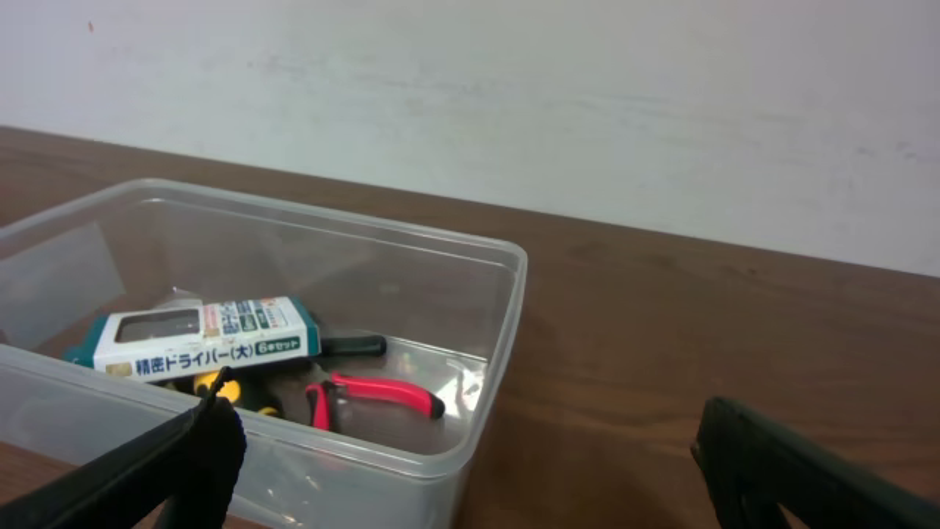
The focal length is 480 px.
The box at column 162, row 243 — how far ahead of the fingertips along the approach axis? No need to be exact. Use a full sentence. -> The approach depth from the fingertips to the box is about 28 centimetres.
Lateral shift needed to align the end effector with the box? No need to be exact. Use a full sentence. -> Measured sideways from the fingers, the position of the box is 25 centimetres to the left.
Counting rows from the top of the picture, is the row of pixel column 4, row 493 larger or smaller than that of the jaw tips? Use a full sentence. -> The row number is larger for pixel column 4, row 493.
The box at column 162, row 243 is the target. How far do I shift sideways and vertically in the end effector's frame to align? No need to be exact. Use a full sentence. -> The sideways and vertical offset from the gripper's axis to the box at column 162, row 243 is 25 centimetres to the left and 8 centimetres down.
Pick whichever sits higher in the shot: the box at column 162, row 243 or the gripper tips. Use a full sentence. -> In the shot, the box at column 162, row 243 appears higher than the gripper tips.
